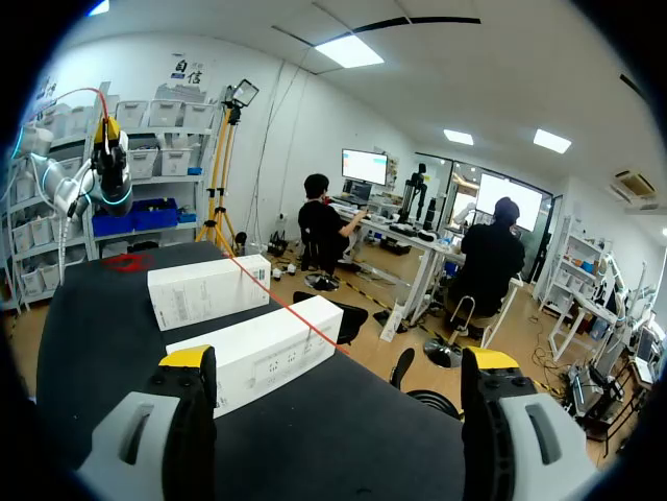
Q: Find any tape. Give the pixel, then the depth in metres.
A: (292, 312), 0.33 m
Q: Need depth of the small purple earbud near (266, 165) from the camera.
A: Not found
